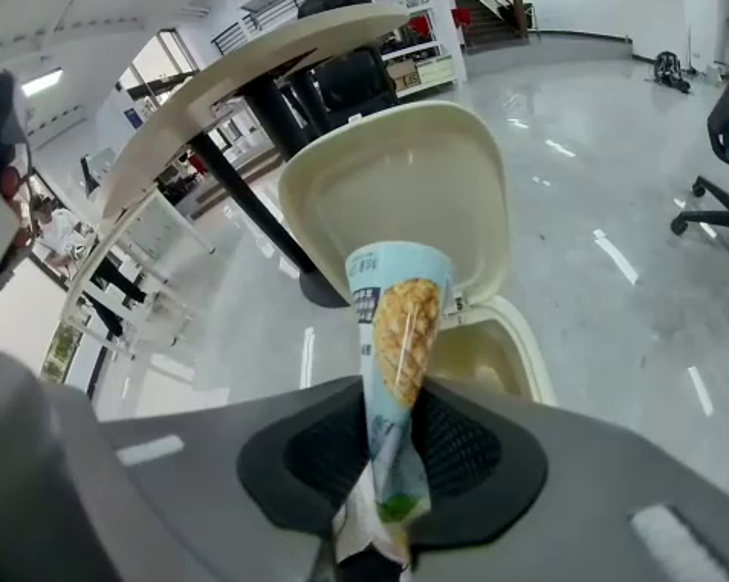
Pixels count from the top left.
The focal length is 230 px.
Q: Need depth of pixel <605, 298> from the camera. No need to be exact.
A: Somewhere near 47cm.
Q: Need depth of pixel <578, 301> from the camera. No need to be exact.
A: Somewhere near 51cm.
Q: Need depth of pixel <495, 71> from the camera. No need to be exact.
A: Somewhere near 201cm.
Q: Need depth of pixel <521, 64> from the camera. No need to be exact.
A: Somewhere near 188cm.
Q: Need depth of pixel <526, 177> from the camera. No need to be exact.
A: Somewhere near 85cm.
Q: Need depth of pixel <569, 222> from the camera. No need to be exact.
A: Somewhere near 64cm.
